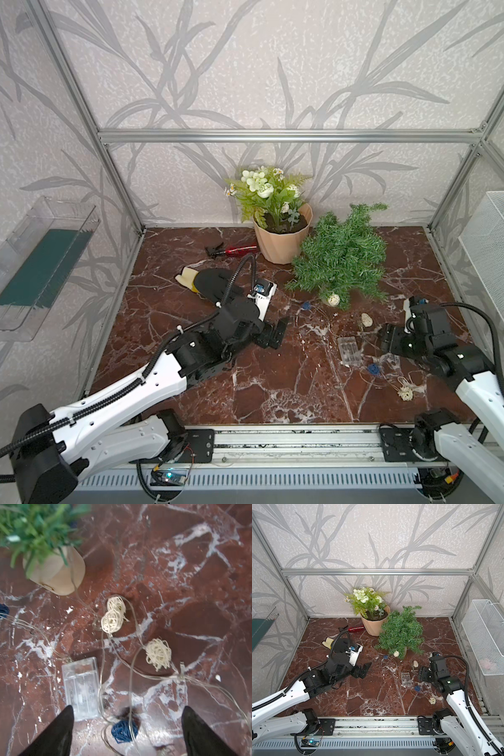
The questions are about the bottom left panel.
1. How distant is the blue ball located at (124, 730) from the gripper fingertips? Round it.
About 11 cm.
